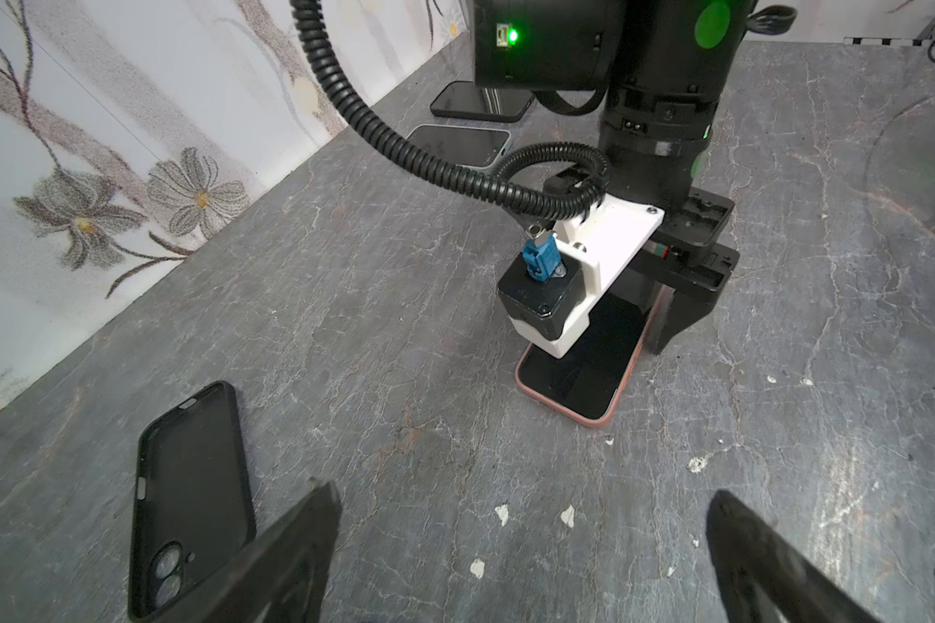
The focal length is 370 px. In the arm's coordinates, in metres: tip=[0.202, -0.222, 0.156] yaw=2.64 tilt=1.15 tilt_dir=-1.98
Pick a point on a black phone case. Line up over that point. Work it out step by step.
Black phone case: at (195, 513)
Spot straight below the gripper: (572, 561)
Offset right in the image: about -0.270 m
Offset up in the image: about 0.033 m
Image right, in the arm's axes = (cos(yaw), sin(yaw)) = (cos(2.64), sin(2.64)) = (-0.877, 0.481)
Image up, in the arm's axes = (-sin(yaw), cos(yaw)) = (-0.481, -0.877)
Move = offset right * image right + offset up * image up = -0.270 * (-0.877, 0.481) + 0.033 * (-0.481, -0.877) = (0.221, -0.159) m
Target = tip + move = (0.202, -0.222) + (0.221, -0.159) = (0.423, -0.381) m
Distance to move = sqrt(0.221^2 + (-0.159)^2) = 0.272 m
Lined up before the move (within 0.02 m)? 0.272 >= 0.02, so no
